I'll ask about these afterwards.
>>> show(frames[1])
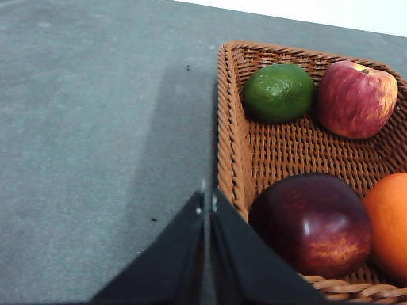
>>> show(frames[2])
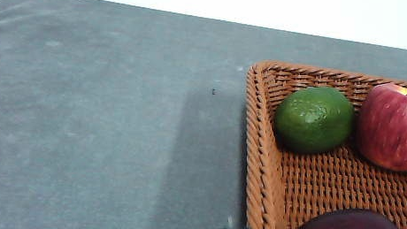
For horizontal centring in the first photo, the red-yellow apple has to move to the left.
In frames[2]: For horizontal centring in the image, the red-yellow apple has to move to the left.
